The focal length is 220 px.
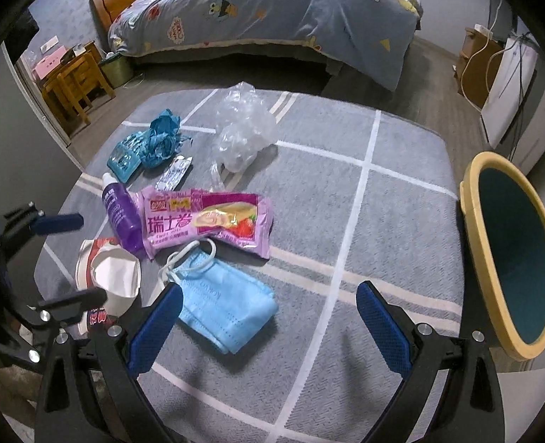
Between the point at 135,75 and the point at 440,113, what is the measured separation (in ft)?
6.267

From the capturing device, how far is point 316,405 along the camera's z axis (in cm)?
10.5

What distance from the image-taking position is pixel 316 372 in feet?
0.388

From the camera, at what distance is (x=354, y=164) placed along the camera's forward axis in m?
0.201

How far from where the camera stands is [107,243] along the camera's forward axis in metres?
0.155

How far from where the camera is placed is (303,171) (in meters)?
0.203

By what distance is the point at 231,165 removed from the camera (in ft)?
0.621

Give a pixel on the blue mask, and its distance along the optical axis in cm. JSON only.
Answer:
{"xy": [226, 309], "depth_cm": 12.2}

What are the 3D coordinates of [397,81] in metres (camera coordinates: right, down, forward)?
(0.326, -0.365, 0.409)

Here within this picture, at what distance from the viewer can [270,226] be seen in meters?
0.171

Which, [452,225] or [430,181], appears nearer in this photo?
[452,225]

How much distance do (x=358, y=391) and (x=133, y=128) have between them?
43.2 centimetres

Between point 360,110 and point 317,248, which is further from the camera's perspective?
point 360,110

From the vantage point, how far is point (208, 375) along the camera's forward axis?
12.1 centimetres

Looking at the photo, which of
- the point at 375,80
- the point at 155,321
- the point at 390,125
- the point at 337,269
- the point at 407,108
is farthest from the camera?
the point at 407,108

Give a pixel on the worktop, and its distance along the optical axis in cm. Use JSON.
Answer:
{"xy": [395, 213], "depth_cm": 17.1}

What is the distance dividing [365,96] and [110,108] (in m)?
1.310

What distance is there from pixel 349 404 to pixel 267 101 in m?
0.341

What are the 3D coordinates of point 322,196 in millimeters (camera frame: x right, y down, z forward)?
(44, -22, 187)

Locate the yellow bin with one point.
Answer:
(482, 249)
